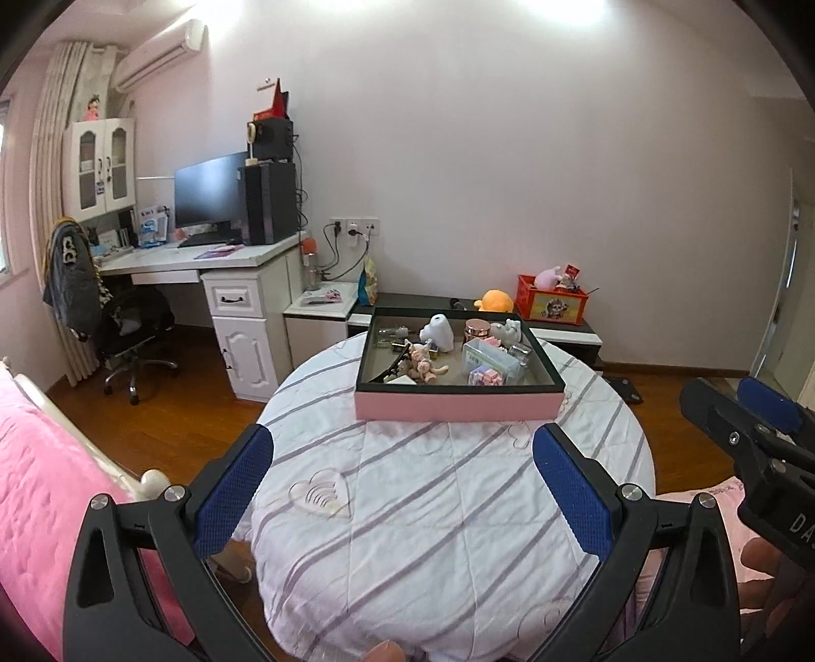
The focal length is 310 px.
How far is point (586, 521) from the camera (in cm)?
6.4
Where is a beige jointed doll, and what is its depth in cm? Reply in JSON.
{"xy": [424, 360], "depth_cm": 45.5}
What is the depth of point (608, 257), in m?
1.399
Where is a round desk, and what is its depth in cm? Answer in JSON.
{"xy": [458, 534], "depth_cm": 25.2}
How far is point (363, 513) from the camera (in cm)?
27.1
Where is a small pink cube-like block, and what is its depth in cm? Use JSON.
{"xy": [483, 378], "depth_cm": 40.3}
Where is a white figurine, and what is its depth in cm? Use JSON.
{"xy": [440, 332], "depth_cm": 53.0}
